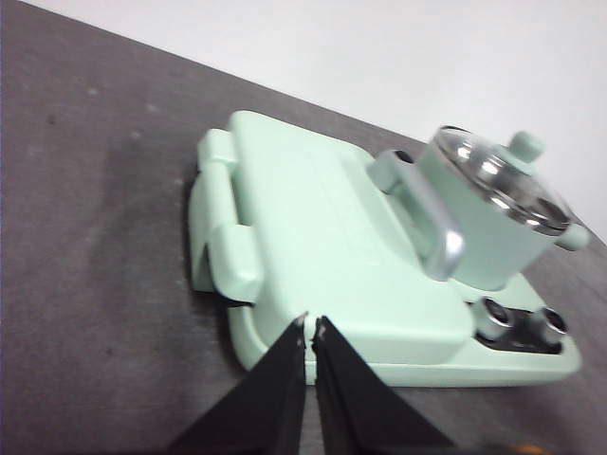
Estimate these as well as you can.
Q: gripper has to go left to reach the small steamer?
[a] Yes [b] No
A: b
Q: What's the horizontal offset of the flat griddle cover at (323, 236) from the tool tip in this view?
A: 0.8 cm right
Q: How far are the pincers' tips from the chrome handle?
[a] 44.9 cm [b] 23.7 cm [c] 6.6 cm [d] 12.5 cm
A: b
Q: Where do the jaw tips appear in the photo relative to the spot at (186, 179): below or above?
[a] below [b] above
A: a
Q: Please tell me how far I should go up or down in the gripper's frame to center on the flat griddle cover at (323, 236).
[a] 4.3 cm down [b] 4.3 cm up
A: a
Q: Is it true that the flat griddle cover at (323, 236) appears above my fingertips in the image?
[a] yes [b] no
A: a
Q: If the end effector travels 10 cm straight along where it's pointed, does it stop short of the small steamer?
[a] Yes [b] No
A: a
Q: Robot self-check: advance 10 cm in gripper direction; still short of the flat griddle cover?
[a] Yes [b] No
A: a
